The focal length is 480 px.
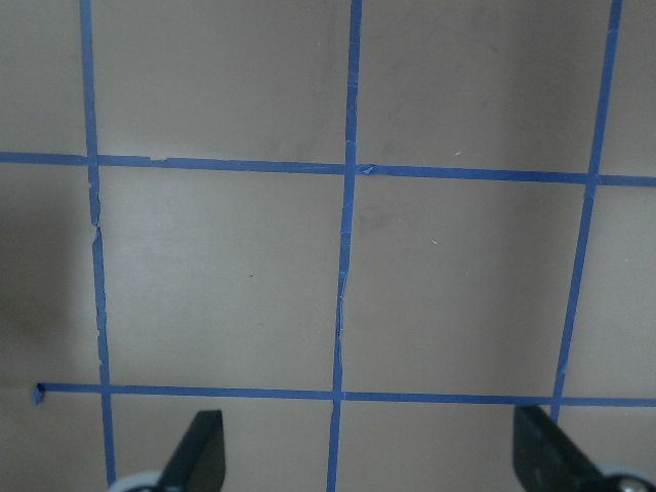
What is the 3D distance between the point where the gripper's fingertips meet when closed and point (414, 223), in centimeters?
32.4

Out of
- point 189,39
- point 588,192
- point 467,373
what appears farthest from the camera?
point 467,373

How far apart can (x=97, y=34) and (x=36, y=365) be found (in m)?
0.33

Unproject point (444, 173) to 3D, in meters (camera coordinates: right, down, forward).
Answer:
(0.110, -0.071, 0.456)

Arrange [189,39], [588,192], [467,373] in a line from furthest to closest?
[467,373] → [588,192] → [189,39]

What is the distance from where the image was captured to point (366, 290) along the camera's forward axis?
48.0cm

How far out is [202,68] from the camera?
1.418 ft

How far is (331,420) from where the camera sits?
51.1cm

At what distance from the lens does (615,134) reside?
45.1cm

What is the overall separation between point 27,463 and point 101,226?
28.5 cm

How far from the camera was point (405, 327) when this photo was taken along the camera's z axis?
1.606 feet

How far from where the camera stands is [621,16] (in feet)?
1.41

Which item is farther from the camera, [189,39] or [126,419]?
[126,419]

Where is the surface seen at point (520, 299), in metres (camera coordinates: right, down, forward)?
(0.195, 0.053, 0.486)

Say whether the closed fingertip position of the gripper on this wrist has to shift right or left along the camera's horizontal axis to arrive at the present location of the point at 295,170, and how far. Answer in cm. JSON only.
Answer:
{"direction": "left", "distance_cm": 4.4}

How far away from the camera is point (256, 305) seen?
0.48 meters

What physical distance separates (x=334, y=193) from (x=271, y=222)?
0.07 m

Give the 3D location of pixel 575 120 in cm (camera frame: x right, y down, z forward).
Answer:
(23.2, -12.0, 44.8)

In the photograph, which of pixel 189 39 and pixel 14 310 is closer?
pixel 189 39

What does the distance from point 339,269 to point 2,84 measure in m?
0.35

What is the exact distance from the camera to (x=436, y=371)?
0.50 metres

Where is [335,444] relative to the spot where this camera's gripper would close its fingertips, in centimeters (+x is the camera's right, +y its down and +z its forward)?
(-0.6, 15.6, 35.7)

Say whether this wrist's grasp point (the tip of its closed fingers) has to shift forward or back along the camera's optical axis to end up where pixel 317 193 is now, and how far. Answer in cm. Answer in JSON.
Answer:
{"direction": "forward", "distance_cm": 29.8}

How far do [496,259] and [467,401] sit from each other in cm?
15.7

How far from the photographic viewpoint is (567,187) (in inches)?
18.16

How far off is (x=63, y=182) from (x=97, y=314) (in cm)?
13.3
